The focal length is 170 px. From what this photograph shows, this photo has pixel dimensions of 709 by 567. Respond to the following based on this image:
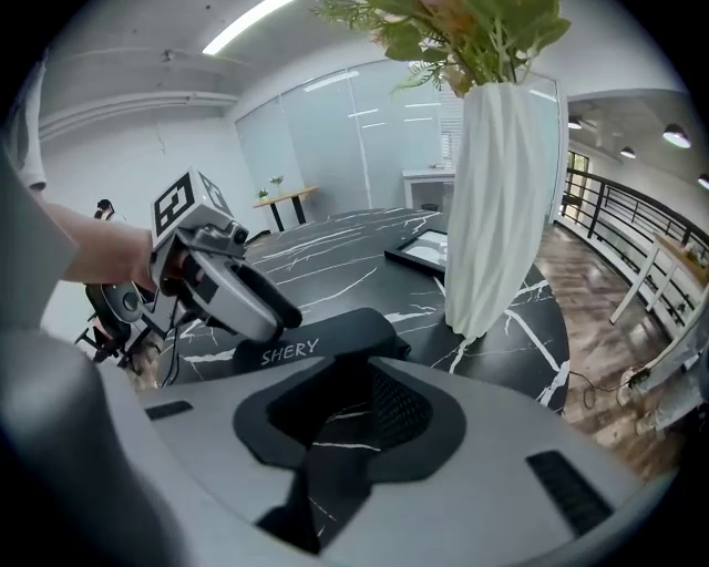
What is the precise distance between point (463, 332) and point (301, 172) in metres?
3.122

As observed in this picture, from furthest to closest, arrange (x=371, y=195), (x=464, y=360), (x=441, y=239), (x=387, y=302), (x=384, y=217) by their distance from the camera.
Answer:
(x=371, y=195) > (x=384, y=217) > (x=441, y=239) > (x=387, y=302) > (x=464, y=360)

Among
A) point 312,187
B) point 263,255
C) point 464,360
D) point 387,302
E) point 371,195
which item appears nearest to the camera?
point 464,360

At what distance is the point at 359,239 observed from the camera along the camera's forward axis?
0.409 m

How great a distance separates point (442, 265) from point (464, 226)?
161 mm

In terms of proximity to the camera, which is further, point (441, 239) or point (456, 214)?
point (441, 239)

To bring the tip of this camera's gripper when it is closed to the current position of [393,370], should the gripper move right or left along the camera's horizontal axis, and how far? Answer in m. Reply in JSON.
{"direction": "right", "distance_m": 0.030}

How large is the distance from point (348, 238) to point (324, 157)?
2586 mm

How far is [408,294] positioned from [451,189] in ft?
8.523

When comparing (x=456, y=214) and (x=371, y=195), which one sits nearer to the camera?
(x=456, y=214)

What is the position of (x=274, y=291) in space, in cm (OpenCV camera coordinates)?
(-9.6, 1.6, 18.8)

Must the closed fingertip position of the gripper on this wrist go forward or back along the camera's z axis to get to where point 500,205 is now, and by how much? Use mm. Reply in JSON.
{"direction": "back", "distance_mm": 33}

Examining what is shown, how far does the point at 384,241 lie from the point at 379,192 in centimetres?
240.7

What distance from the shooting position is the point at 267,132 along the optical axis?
6.909 feet

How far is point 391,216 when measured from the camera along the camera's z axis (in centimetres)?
52.1

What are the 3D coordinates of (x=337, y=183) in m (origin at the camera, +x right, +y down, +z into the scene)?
(-0.272, -1.527, 2.467)

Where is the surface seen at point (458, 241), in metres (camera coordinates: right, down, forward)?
(0.080, -0.028, 0.115)

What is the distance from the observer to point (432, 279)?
0.242m

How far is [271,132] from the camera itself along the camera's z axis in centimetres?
210.0

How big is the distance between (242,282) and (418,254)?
10.71 inches

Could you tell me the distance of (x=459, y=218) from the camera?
108 millimetres

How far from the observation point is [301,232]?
56.5 centimetres

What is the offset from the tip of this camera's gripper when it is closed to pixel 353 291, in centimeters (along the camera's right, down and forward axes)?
(0.6, -3.2, 14.9)

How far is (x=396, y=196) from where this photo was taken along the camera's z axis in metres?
2.385

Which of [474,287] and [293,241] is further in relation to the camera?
[293,241]

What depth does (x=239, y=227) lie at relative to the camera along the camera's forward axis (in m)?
0.162

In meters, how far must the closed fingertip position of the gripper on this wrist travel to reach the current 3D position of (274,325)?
0.054
